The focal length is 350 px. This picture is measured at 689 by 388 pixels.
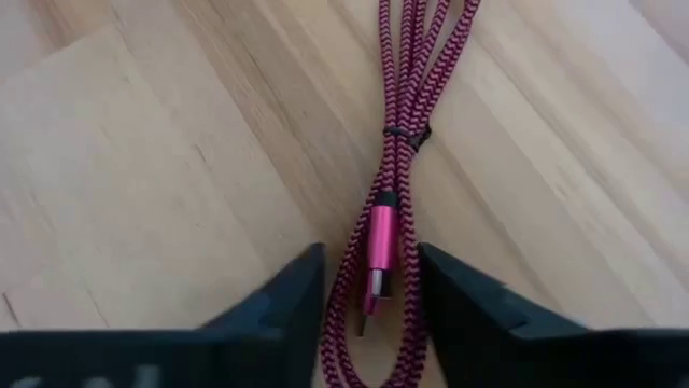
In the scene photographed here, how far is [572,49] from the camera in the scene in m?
0.130

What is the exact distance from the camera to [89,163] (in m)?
0.118

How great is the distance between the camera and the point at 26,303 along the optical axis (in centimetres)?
11.0

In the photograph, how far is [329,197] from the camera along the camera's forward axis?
0.118 m

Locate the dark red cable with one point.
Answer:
[390,194]

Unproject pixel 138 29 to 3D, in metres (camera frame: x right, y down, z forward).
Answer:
(-0.075, -0.061, 0.127)

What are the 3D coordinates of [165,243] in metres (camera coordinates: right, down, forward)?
(-0.058, 0.015, 0.114)

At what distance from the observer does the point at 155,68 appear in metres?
0.125

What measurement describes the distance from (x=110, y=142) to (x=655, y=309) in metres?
0.193

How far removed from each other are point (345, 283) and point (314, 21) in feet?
0.311

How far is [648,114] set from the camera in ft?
0.418

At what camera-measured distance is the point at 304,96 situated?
0.124 m

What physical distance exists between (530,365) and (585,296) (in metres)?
0.081

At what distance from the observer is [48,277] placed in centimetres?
11.2

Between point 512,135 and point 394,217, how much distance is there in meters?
0.060
